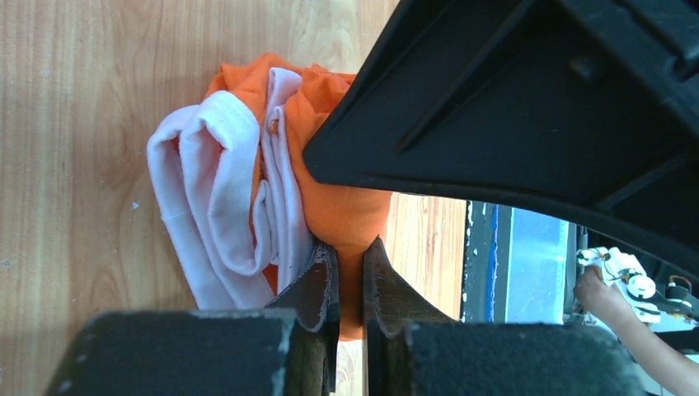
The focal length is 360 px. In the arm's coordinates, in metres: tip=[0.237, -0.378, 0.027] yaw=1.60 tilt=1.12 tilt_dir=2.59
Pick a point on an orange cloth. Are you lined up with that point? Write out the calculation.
Orange cloth: pixel (345, 210)
Where the gripper would land, going straight down: (315, 237)
Error right in the image: about -0.024 m, after correcting for the viewing angle (in raw pixels, the point is right of the landing spot)
Error up in the image: about 0.016 m
Image right, in the arm's axes = (cos(yaw), sin(yaw)) = (cos(1.60), sin(1.60)) = (-0.029, 1.000)
Image up, in the arm's axes = (-sin(yaw), cos(yaw)) = (-1.000, -0.029)
Move = error right * image right + error up * image up = -0.024 * (-0.029, 1.000) + 0.016 * (-1.000, -0.029) = (-0.015, -0.024) m
New position = tip + move = (0.237, -0.378) + (-0.015, -0.024) = (0.222, -0.402) m
Distance to move = sqrt((-0.015)^2 + (-0.024)^2) = 0.028 m
Lined up (within 0.02 m)? 0.028 >= 0.02, so no
